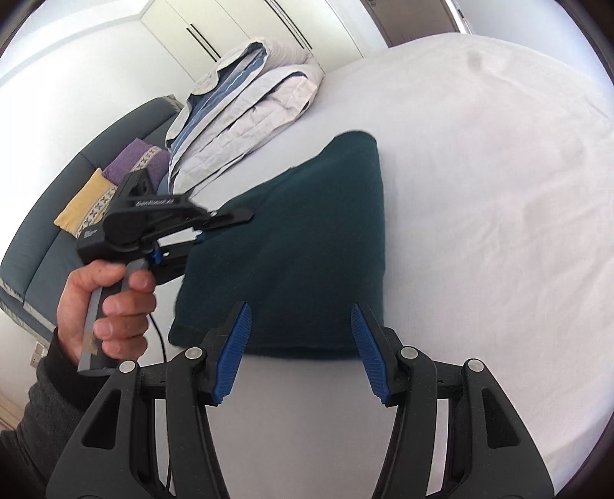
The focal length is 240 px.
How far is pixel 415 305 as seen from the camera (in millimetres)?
175

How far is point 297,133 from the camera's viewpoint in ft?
1.92

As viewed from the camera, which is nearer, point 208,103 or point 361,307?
point 361,307

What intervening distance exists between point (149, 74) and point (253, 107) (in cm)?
208.5

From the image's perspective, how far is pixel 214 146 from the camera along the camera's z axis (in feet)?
2.47

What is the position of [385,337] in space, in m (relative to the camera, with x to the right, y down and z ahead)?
(0.033, 0.036, 0.086)

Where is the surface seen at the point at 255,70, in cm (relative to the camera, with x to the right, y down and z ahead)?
(-15.6, -58.7, 61.2)

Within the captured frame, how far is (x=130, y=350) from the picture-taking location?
0.15 metres

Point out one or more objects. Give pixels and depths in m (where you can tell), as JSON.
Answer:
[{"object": "folded pale quilt", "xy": [250, 96], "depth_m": 0.649}, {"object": "grey sofa", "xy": [46, 245]}]

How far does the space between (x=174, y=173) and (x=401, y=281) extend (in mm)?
980

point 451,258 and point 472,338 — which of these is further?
point 451,258

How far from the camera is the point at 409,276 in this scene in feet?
0.63

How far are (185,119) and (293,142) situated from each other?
0.64 meters

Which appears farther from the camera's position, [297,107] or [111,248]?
[297,107]

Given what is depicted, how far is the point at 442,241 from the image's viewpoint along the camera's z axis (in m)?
0.19

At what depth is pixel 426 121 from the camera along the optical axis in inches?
12.32

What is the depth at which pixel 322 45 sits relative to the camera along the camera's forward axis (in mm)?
1539

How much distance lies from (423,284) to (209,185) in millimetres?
761
